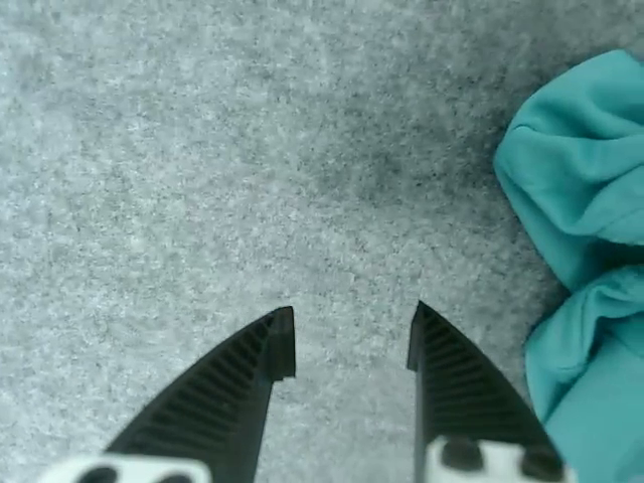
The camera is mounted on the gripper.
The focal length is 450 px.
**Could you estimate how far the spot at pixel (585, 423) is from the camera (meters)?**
Estimated at 0.168 m.

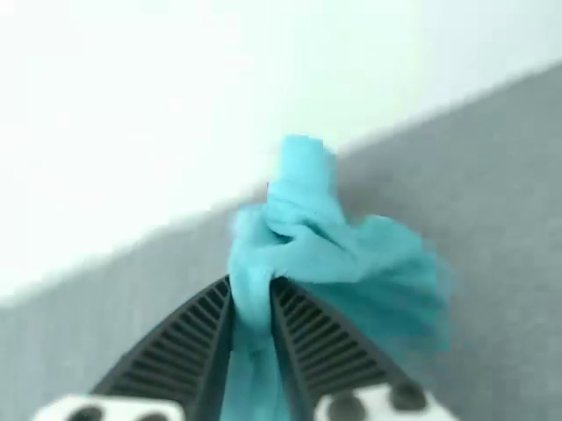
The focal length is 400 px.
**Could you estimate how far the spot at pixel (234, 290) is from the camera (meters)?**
Estimated at 0.123 m.

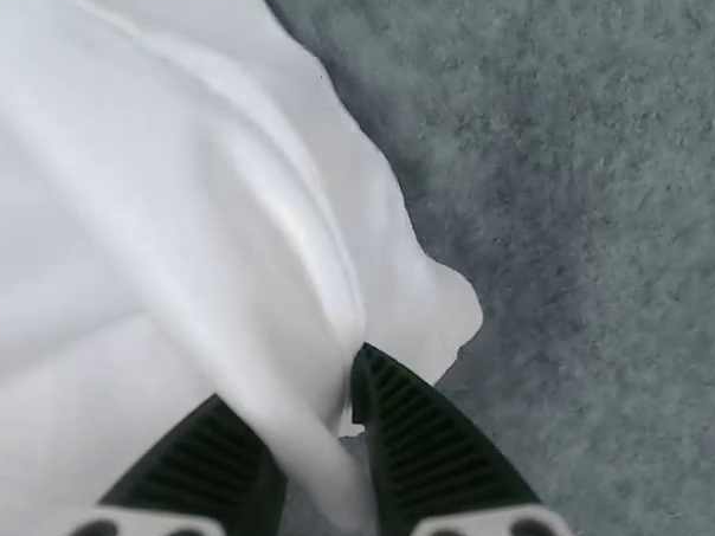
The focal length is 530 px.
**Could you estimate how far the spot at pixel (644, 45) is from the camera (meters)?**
Estimated at 0.198 m.

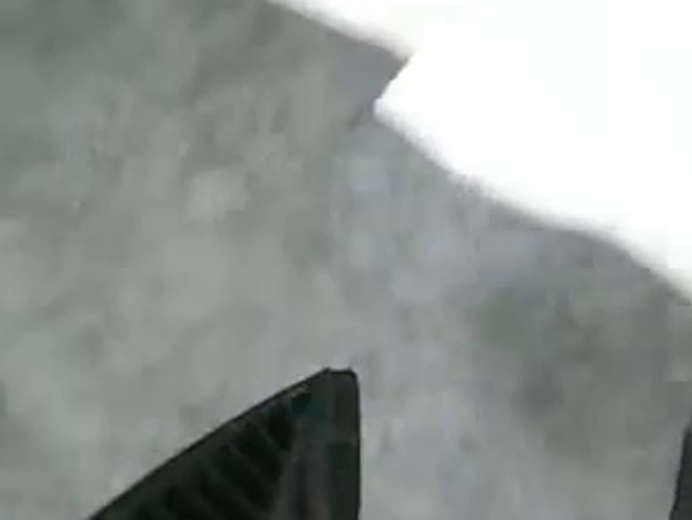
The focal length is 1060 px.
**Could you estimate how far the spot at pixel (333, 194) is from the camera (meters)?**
Estimated at 0.147 m.

